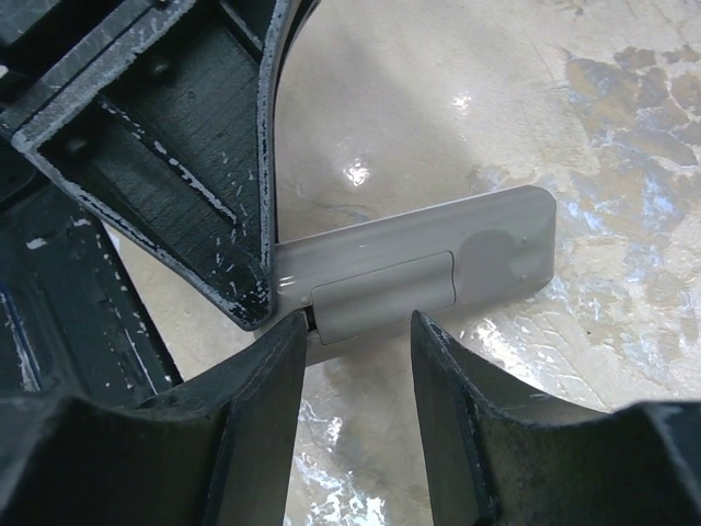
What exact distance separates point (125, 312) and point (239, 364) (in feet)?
0.535

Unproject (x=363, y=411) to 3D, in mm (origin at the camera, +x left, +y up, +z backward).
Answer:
(-2, -65, -198)

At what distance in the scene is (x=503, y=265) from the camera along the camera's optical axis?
17.0cm

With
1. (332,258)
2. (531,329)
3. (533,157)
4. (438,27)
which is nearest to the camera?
(332,258)

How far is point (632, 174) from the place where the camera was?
8.27 inches

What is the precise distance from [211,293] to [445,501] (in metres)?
0.088

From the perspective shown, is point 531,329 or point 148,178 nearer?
point 148,178

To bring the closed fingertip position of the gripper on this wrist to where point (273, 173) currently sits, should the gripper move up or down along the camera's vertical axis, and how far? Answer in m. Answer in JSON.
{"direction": "up", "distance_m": 0.046}

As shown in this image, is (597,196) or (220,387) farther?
(597,196)

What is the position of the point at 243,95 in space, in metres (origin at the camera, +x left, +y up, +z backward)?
(0.032, 0.049, -0.120)

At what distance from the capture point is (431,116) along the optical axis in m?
0.236

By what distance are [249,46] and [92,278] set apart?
18.1cm

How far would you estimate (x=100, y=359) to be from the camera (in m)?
0.220

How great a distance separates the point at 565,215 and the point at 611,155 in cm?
4.1

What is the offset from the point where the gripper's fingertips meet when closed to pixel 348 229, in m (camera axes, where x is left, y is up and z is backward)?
(0.002, 0.033, -0.011)

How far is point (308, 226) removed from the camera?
0.229 m

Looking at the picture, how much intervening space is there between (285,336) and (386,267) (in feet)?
0.168

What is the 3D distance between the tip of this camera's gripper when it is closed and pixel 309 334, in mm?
18

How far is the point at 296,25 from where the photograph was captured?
149 millimetres

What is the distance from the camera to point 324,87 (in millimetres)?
253

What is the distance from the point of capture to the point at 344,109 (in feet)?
0.807

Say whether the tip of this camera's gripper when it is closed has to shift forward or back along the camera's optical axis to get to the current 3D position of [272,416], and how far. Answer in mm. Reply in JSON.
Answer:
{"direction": "back", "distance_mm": 54}

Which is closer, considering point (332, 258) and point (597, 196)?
point (332, 258)

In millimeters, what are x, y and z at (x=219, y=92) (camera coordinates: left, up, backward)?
(39, 49, -119)

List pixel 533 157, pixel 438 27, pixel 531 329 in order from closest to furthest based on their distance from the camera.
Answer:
1. pixel 531 329
2. pixel 533 157
3. pixel 438 27

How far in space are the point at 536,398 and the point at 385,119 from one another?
0.646 feet

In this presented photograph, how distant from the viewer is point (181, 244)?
0.422 feet
